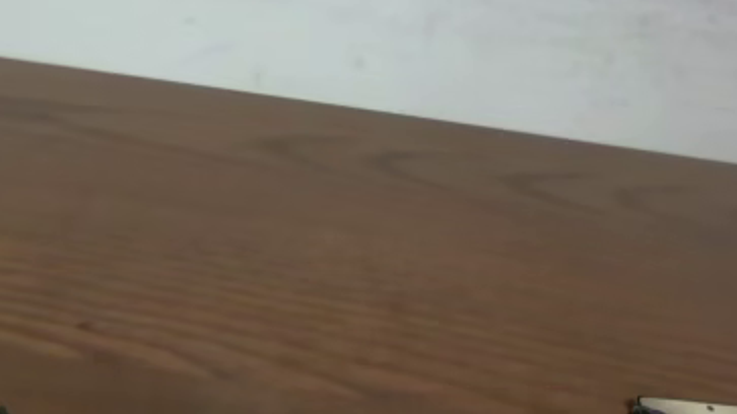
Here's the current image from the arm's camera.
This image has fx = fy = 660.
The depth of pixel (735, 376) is 38.9 cm.
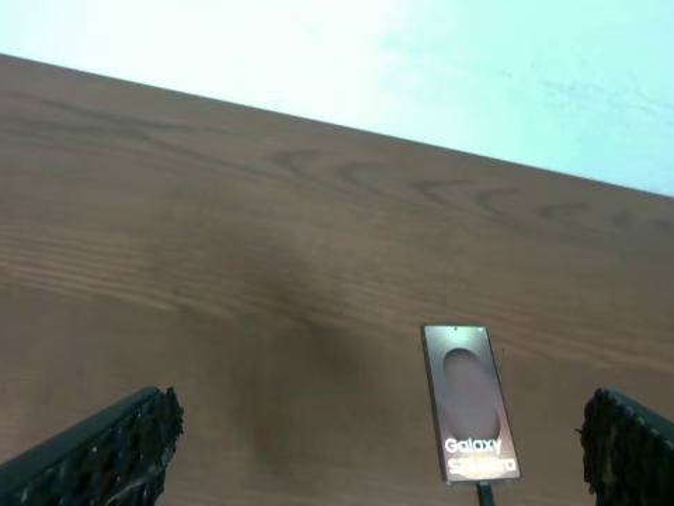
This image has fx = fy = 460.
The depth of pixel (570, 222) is 66.5 cm.
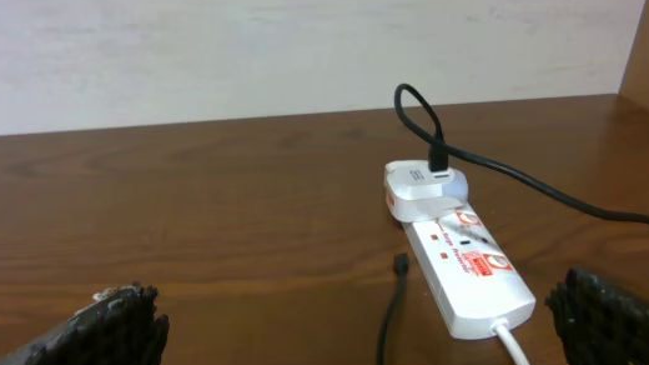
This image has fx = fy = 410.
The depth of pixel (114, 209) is 40.6 cm.
